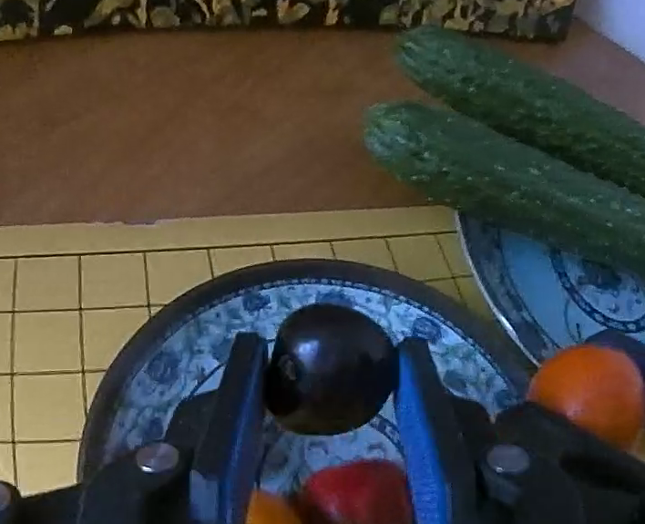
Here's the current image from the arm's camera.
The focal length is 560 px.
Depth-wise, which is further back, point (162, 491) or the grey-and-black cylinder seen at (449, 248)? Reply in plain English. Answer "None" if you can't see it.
None

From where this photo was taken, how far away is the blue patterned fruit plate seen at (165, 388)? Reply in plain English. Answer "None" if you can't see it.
About 15.6 cm.

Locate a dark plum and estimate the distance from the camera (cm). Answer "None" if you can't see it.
(331, 381), 10.9 cm

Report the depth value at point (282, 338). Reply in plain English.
Point (282, 338) sits about 11.2 cm away.

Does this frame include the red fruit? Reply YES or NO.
YES.

